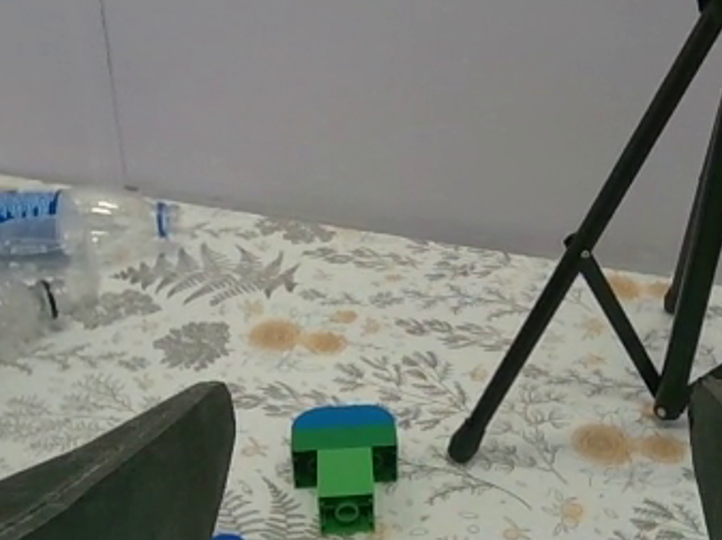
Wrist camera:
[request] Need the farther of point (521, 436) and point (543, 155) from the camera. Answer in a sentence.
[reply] That would be point (543, 155).
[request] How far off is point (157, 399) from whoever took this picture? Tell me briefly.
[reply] Roughly 60.0 cm from the viewpoint.
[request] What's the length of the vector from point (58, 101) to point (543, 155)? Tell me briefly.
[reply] roughly 47.6 cm
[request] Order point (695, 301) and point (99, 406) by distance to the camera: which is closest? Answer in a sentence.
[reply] Point (695, 301) is in front.
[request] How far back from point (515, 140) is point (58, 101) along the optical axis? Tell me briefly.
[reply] 13.4 cm farther.
